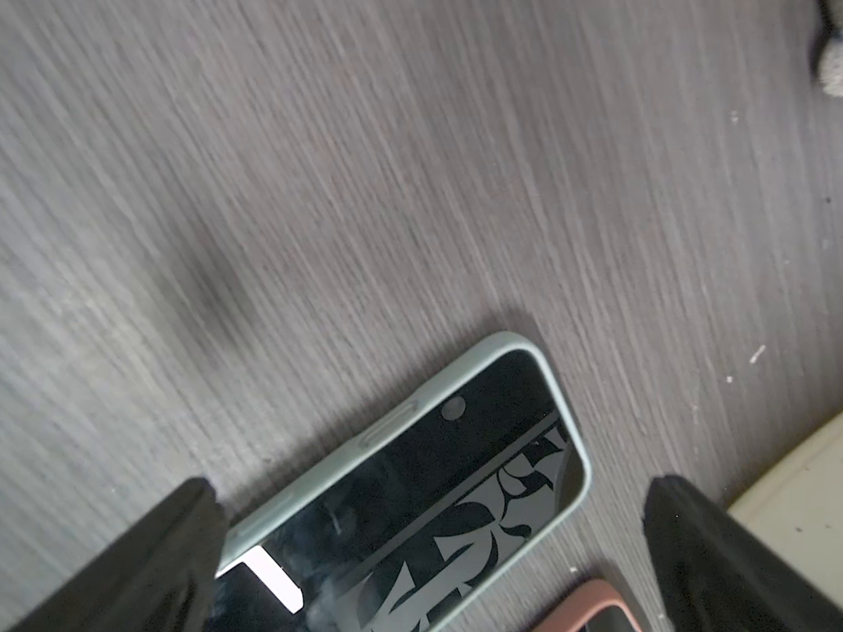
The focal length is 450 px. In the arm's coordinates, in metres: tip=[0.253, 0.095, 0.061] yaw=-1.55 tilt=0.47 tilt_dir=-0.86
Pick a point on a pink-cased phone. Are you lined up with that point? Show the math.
Pink-cased phone: pixel (596, 594)
Going straight down, the gripper lands at: (362, 397)
Gap right in the picture ~ 0.094 m
Gap up in the picture ~ -0.097 m
Picture right, in the arm's axes = (cos(yaw), sin(yaw)) = (cos(-1.55), sin(-1.55)) = (0.021, -1.000)
Picture up, in the arm's axes = (-sin(yaw), cos(yaw)) = (1.000, 0.021)
Move = gap right * picture right + gap up * picture up = 0.094 * (0.021, -1.000) + (-0.097) * (1.000, 0.021) = (-0.095, -0.096) m
Target = tip + move = (0.253, 0.095) + (-0.095, -0.096) = (0.158, -0.001) m
Length of the move = sqrt((-0.095)**2 + (-0.096)**2) = 0.135 m
Lined up (within 0.02 m)? 0.135 >= 0.02, so no
